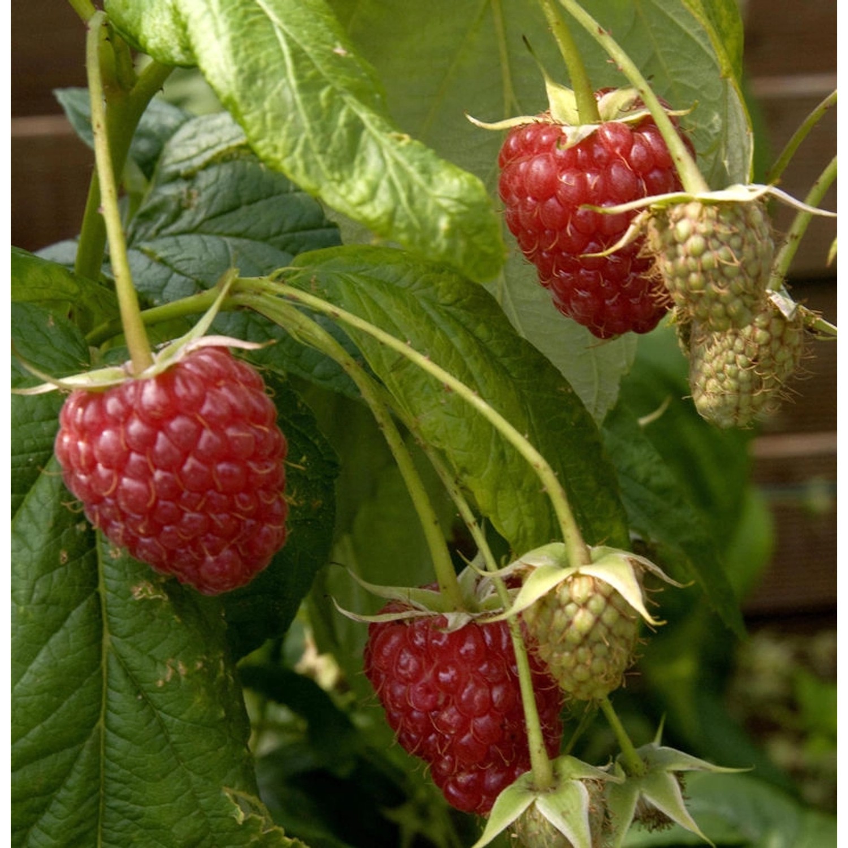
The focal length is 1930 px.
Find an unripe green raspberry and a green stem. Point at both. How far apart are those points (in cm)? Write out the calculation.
Unripe green raspberry: at (714, 259), depth: about 16.7 cm
Green stem: at (111, 205), depth: about 16.7 cm
Gap across the image: about 5.2 cm
Depth gap = 16.7 - 16.7 = 0.0 cm
Total distance = sqrt(gap across the image^2 + depth gap^2) = sqrt(5.2^2 + 0.0^2) = 5.2 cm
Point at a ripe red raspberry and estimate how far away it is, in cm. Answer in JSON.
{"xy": [182, 469], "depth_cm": 16.7}
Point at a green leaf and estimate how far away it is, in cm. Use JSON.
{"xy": [485, 371], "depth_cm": 18.3}
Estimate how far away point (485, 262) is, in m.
0.158
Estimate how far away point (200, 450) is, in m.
0.167
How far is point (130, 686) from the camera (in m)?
0.178
